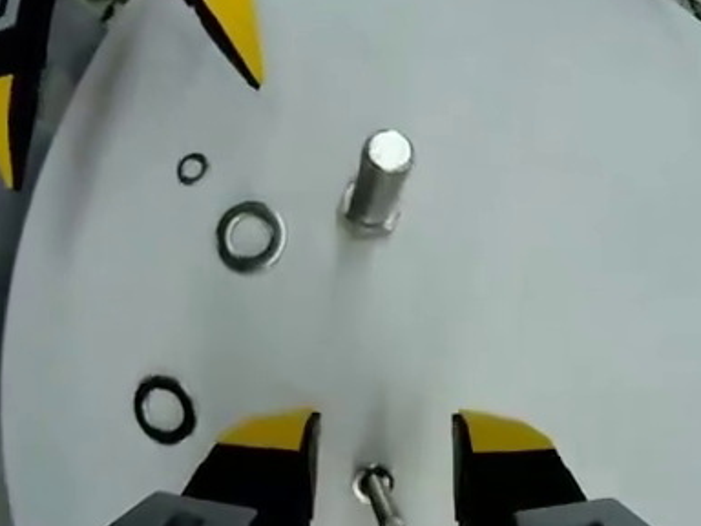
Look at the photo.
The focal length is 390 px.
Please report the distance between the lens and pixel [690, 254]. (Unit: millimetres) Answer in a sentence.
The distance between the lens and pixel [690, 254] is 213 mm.

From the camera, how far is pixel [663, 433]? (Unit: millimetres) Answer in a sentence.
Seen from the camera, pixel [663, 433] lies at a depth of 183 mm.

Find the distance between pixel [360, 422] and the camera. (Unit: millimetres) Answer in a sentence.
The range from the camera to pixel [360, 422] is 176 mm.

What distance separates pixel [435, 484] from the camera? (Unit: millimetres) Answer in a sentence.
Pixel [435, 484] is at a depth of 172 mm.

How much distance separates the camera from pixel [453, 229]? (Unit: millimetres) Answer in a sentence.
From where the picture was taken, pixel [453, 229] is about 199 mm away.

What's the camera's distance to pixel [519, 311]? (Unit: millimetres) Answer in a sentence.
Looking through the camera, pixel [519, 311] is about 193 mm away.

